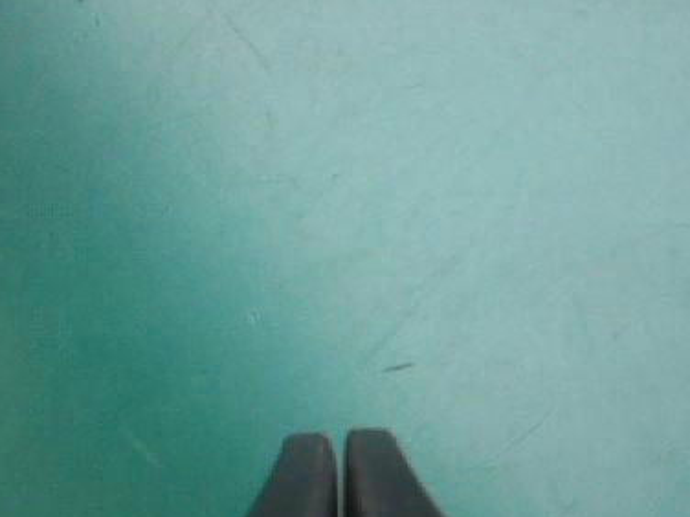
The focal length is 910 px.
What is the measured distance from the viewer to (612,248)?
295 millimetres

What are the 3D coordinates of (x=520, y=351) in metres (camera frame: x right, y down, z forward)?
(0.056, 0.030, 0.289)

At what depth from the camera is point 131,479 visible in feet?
0.95

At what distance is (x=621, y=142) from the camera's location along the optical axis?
0.30 metres

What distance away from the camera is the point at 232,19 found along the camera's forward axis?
33.1 centimetres

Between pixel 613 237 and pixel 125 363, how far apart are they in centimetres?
16.5

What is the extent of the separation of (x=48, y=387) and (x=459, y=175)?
0.15 m

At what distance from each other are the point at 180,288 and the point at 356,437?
0.658 ft

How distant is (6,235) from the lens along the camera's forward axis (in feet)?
1.04

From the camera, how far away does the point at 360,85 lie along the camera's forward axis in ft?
1.05

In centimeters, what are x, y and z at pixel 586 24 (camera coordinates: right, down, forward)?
(8.3, -8.1, 31.5)

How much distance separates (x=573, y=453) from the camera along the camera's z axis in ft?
0.92

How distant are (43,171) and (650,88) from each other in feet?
0.69

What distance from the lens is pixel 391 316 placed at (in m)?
0.30

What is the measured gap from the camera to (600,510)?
0.902 ft

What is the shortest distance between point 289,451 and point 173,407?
0.20m

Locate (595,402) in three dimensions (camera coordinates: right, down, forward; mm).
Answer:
(78, 45, 283)

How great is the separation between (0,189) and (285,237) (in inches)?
4.13
